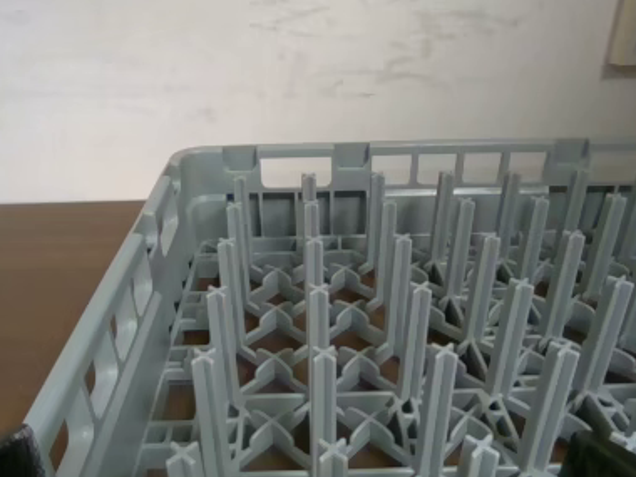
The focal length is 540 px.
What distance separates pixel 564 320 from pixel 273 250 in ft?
0.801

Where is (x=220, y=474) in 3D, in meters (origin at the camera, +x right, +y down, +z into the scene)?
(-0.050, 0.120, 0.268)

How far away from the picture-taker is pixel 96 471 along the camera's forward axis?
22.8 cm

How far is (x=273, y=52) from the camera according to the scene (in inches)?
22.35

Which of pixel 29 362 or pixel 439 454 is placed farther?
pixel 29 362

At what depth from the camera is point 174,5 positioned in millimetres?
542

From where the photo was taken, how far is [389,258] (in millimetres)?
426

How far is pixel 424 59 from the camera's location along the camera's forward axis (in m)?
0.579

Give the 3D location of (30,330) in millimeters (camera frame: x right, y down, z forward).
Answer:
(-223, 72, 409)

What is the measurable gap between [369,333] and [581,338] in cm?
15.0

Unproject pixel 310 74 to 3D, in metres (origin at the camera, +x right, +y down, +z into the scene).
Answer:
(-0.008, -0.173, 0.579)

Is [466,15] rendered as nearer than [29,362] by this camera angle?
No

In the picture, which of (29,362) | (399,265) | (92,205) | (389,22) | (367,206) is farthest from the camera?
(92,205)

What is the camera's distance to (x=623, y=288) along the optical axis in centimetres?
29.3

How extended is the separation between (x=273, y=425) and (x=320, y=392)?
4.4 centimetres

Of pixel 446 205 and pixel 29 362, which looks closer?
pixel 29 362

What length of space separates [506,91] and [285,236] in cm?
29.8

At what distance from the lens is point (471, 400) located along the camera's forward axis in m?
0.325

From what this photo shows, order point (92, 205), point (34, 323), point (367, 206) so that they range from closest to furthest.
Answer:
point (34, 323) < point (367, 206) < point (92, 205)

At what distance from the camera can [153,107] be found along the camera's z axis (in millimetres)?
585

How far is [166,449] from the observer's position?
0.289m

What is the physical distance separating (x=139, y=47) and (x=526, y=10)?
15.60 inches

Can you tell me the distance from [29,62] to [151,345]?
1.299 feet
